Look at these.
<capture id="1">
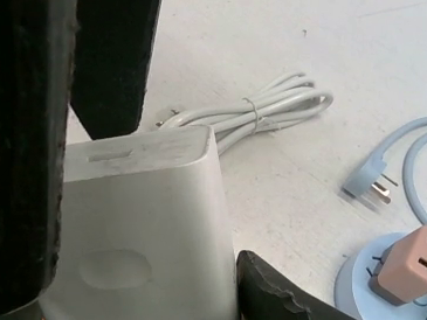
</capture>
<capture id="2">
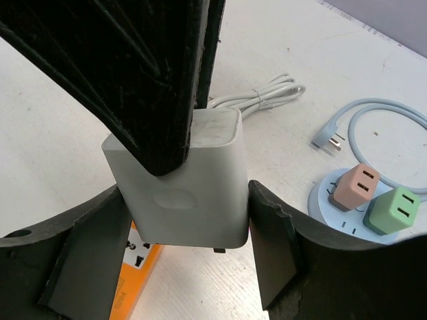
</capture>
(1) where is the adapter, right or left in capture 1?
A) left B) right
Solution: A
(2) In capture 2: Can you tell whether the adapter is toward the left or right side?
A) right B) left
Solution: A
